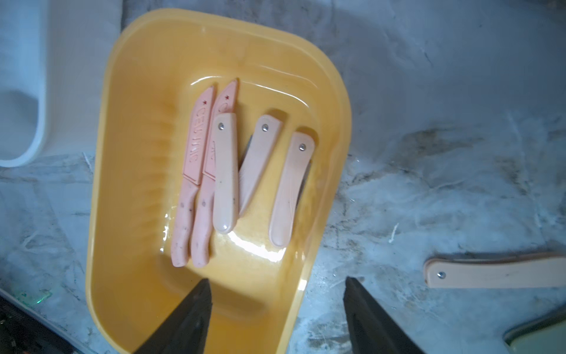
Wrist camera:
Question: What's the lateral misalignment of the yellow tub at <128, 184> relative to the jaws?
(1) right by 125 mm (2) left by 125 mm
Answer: 2

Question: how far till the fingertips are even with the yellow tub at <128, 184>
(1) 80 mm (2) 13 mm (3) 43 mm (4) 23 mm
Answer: 1

